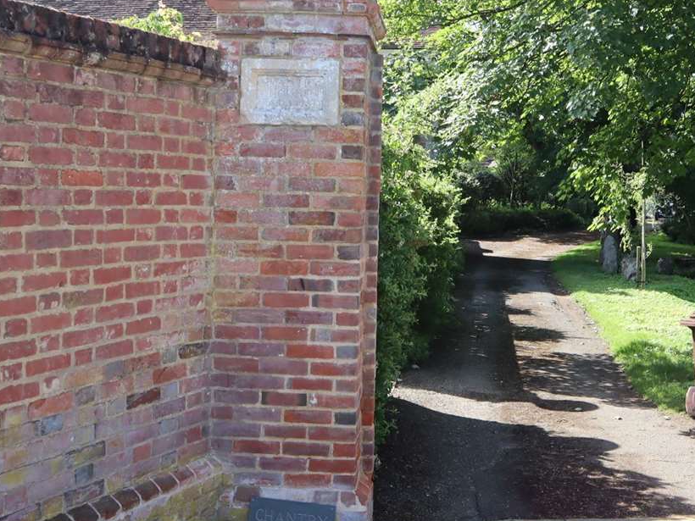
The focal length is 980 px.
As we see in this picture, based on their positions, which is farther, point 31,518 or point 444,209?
point 444,209

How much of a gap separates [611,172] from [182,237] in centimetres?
1031

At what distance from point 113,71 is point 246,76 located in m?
0.80

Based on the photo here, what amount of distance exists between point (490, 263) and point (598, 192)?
1076 cm

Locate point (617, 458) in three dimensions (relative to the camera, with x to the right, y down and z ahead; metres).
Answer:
(2.15, 1.58, 7.64)

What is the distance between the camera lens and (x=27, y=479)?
12.8 ft

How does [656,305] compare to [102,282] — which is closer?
[102,282]

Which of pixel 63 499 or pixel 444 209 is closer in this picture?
pixel 63 499

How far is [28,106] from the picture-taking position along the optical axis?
3.79 metres

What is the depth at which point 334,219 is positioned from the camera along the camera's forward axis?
15.7 ft

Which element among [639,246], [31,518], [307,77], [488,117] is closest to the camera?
[31,518]

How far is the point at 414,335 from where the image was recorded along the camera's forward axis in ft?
38.1

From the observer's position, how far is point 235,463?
4966 mm

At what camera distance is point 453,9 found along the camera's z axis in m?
13.4

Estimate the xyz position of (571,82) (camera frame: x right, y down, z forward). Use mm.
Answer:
(2815, -2240, 11985)

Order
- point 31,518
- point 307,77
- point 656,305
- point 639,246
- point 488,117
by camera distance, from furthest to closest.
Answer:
point 639,246 → point 656,305 → point 488,117 → point 307,77 → point 31,518

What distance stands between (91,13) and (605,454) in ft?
41.3

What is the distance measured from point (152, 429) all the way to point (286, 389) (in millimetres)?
662

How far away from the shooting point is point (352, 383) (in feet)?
15.9

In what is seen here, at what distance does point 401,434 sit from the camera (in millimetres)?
8175

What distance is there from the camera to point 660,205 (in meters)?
24.1

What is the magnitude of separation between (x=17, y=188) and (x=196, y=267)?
1211 mm

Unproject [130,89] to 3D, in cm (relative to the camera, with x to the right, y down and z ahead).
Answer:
(-92, -74, 431)
